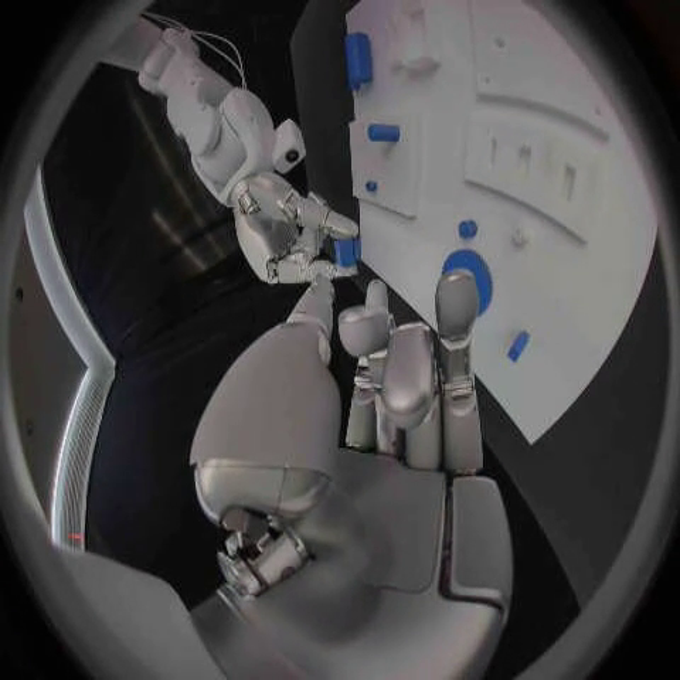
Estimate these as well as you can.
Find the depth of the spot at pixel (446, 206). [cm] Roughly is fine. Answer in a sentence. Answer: The estimated depth of the spot at pixel (446, 206) from the camera is 17 centimetres.
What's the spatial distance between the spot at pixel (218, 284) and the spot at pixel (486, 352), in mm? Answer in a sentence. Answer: The actual distance between the spot at pixel (218, 284) and the spot at pixel (486, 352) is close to 1649 millimetres.
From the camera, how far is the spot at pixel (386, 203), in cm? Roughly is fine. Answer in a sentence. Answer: The spot at pixel (386, 203) is at a depth of 24 centimetres.
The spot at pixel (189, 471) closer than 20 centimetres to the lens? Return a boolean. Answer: False
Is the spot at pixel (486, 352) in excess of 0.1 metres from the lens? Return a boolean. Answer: True
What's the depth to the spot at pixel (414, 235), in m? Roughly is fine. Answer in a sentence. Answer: The spot at pixel (414, 235) appears at a camera distance of 0.23 metres.
